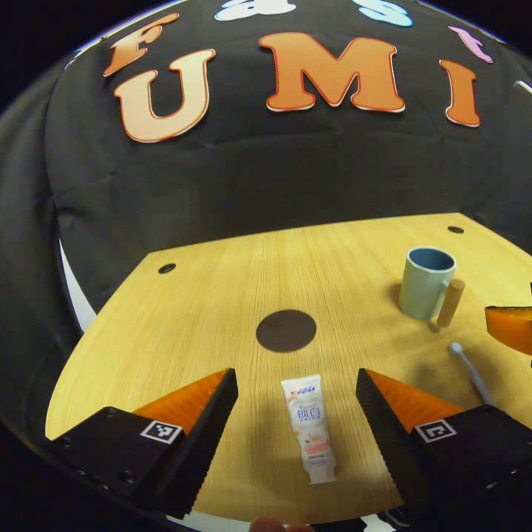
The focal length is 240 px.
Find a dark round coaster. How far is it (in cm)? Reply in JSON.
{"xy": [287, 327], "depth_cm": 34.2}
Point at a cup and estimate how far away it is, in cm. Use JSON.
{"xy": [429, 296], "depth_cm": 28.4}
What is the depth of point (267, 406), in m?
0.226
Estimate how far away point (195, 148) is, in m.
0.528
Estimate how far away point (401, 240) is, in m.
0.556
